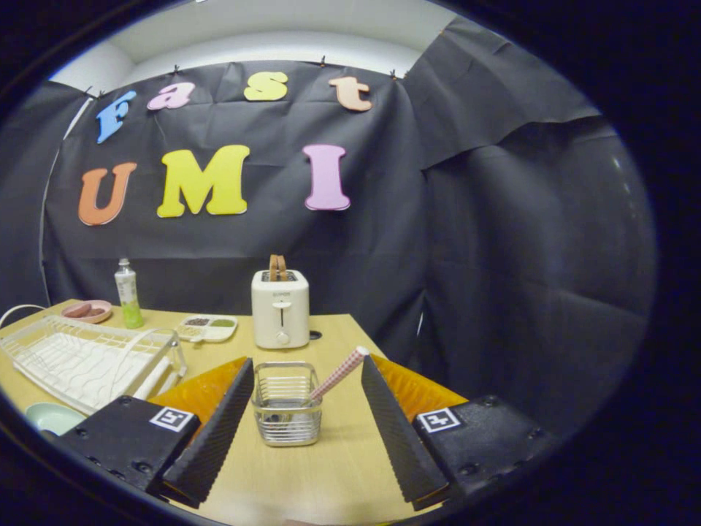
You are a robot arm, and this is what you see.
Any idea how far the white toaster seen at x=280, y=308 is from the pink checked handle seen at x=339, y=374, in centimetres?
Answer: 30.4 centimetres.
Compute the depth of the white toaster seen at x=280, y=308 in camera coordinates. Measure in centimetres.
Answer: 44.5 centimetres.
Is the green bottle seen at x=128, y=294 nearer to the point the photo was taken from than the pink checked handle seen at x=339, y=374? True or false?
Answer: False.
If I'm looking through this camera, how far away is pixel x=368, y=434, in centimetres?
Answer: 22.4 centimetres.
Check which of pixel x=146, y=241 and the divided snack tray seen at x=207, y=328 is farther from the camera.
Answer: Pixel x=146, y=241.
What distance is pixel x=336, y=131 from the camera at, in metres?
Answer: 0.820 metres.
